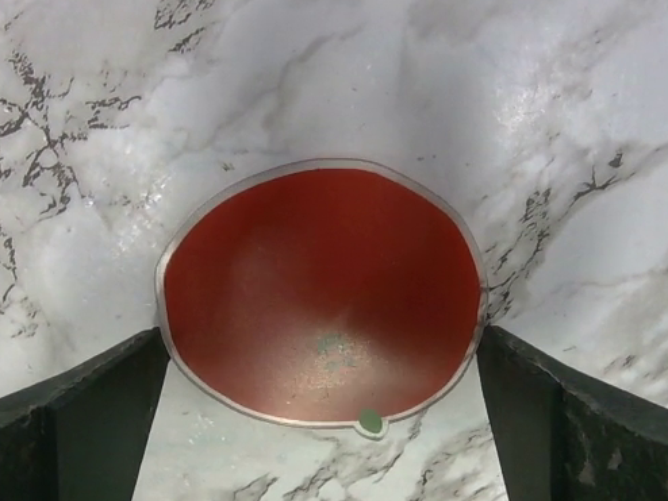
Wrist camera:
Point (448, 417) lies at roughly 6.3 inches from the camera.
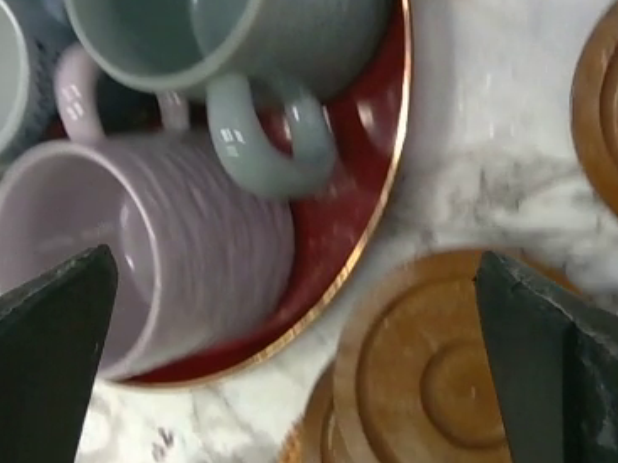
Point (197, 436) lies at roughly 13.6 inches from the camera.
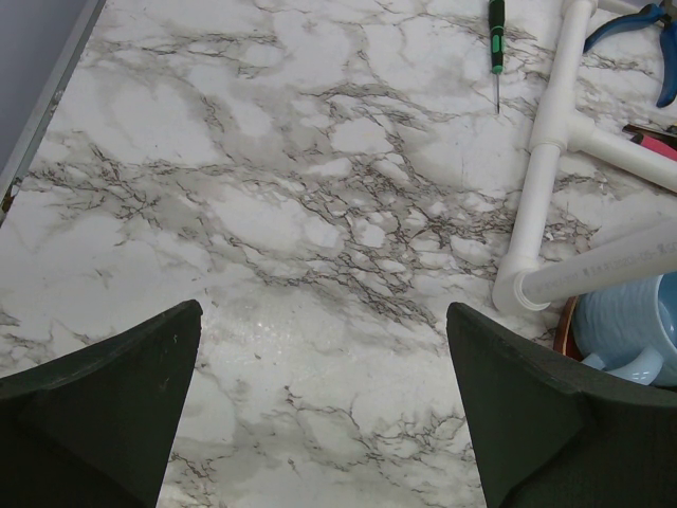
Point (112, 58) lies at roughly 14.9 inches from the camera.
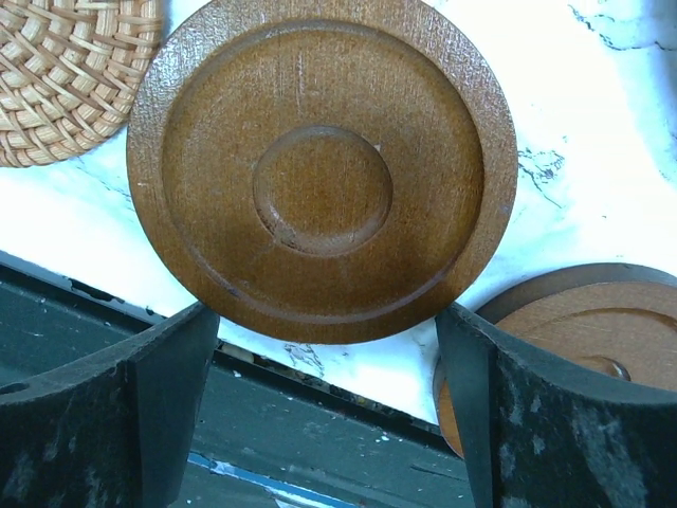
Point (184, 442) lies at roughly 4.7 inches from the camera.
